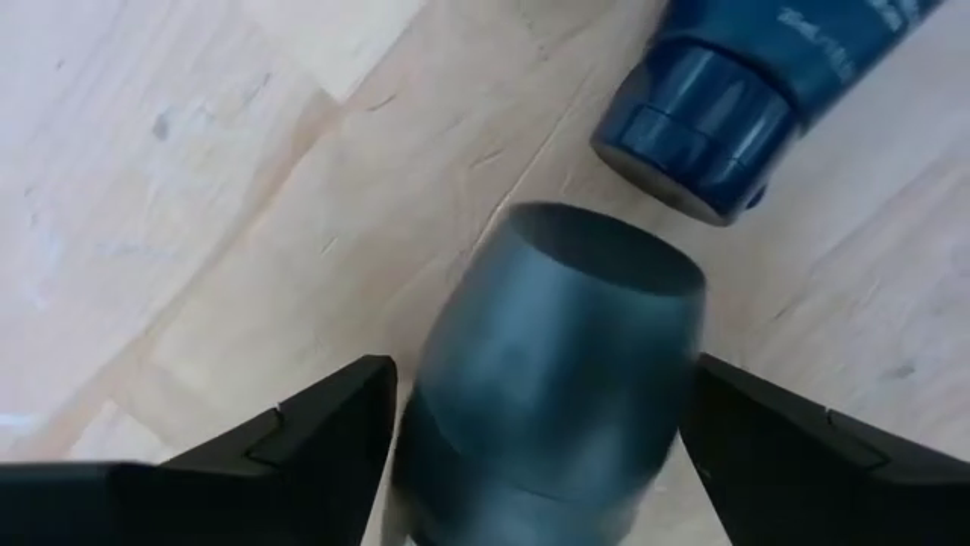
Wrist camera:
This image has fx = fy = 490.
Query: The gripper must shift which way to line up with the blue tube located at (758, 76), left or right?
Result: Right
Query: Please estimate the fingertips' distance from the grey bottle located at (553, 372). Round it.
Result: 3 centimeters
